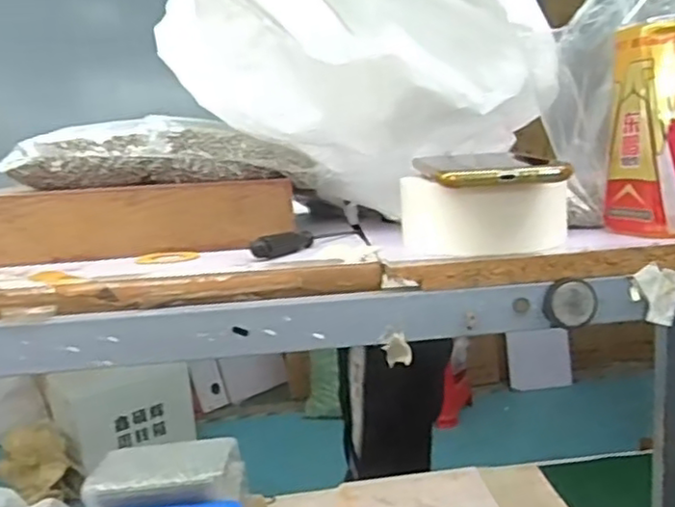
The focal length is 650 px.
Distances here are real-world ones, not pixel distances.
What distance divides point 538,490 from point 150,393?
2046 millimetres

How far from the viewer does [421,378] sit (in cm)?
180.3

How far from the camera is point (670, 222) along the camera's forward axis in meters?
0.41

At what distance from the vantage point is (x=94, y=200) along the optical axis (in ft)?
1.48

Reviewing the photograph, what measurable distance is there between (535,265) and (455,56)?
0.16 metres

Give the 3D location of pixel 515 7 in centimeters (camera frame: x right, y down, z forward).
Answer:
(14.5, -19.9, 51.7)

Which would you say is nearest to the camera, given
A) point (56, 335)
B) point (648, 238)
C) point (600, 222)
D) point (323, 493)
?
point (56, 335)

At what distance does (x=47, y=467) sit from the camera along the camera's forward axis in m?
2.55

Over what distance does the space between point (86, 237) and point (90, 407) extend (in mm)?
2522

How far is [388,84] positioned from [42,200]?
0.784 feet

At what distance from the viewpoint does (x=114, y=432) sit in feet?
9.07

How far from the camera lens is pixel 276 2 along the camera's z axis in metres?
0.40

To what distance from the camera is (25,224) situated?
0.45 m

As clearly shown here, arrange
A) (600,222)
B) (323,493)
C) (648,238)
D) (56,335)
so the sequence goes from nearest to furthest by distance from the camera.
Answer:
(56,335), (648,238), (600,222), (323,493)

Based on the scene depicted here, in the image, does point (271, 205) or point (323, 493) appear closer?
point (271, 205)

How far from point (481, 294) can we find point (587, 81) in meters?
0.20

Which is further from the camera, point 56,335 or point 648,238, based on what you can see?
point 648,238

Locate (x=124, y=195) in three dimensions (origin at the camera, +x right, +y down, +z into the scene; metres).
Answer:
(-0.142, -0.040, 0.454)

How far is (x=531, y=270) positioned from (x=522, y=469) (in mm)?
903

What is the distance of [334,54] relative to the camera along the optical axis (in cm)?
40.9

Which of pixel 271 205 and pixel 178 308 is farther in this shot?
pixel 271 205

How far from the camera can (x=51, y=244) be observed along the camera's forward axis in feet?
1.48

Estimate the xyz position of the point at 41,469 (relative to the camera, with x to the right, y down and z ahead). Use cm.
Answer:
(-109.6, 80.7, 254.2)
